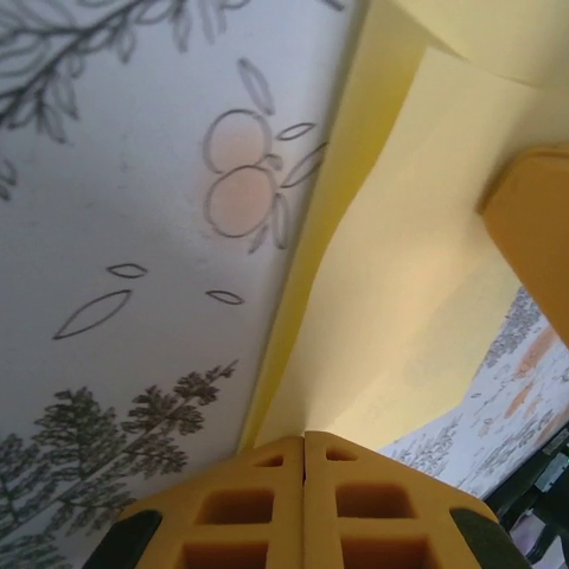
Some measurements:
1. Estimate the distance between the fingertips and the yellow paper sheet at pixel (388, 320).
a. 3 cm b. 2 cm c. 1 cm
a. 3 cm
